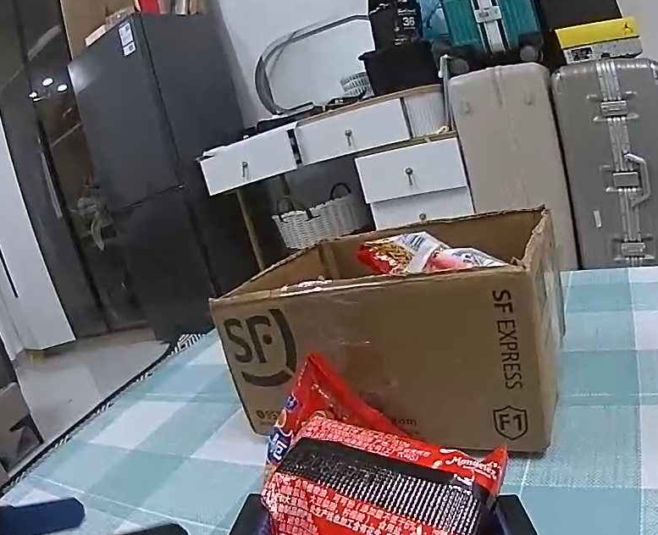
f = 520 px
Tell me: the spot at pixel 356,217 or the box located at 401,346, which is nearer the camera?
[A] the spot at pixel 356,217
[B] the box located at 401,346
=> [B]
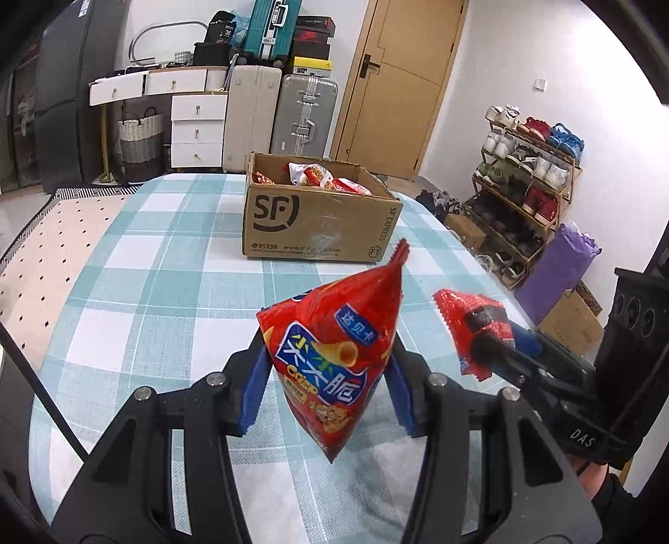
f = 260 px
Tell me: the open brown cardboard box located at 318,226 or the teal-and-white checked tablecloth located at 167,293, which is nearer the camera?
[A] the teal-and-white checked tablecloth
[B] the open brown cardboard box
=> [A]
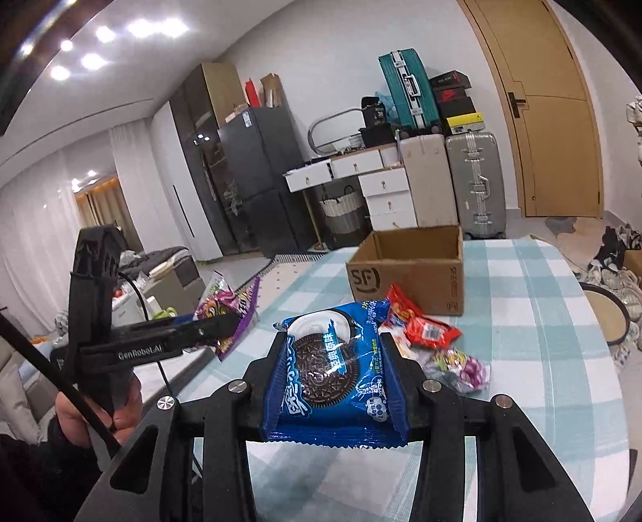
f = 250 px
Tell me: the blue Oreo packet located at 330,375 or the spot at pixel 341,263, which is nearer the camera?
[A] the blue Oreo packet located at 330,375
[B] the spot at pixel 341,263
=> [A]
